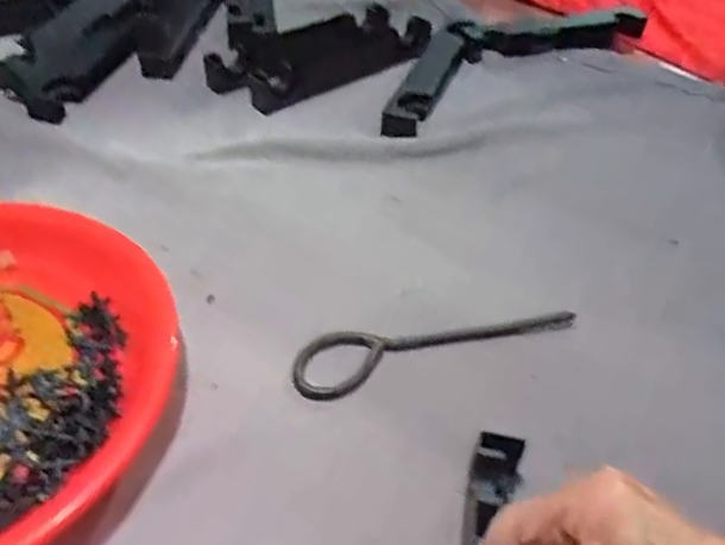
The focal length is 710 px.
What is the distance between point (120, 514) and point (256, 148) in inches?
12.24

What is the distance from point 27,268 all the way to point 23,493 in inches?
6.27

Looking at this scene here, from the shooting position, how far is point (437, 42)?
681 millimetres

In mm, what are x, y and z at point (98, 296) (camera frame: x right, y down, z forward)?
(-161, 15, 430)

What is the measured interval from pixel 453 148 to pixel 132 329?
11.60 inches

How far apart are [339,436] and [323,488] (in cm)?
3.0

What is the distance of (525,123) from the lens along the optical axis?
1.978ft

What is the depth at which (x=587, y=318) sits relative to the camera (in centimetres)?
45.0

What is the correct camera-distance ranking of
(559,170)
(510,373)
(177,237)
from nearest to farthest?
(510,373) → (177,237) → (559,170)

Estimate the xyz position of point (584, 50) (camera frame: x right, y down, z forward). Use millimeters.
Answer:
(221, -221, 704)

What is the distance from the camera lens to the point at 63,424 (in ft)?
1.201

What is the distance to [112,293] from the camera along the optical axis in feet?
1.411

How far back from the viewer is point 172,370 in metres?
0.393

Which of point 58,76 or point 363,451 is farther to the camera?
point 58,76

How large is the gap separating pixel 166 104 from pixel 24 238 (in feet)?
0.709

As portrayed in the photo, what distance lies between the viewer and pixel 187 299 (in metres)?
0.454

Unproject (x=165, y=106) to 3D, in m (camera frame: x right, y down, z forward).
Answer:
(-0.173, -0.146, 0.622)

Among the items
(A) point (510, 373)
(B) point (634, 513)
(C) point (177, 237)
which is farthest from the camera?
(C) point (177, 237)

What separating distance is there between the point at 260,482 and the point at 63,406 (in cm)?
11.3

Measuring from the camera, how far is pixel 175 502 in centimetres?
34.9

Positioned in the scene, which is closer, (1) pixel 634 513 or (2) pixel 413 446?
(1) pixel 634 513

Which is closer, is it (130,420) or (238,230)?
(130,420)

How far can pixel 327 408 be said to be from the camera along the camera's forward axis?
15.55 inches
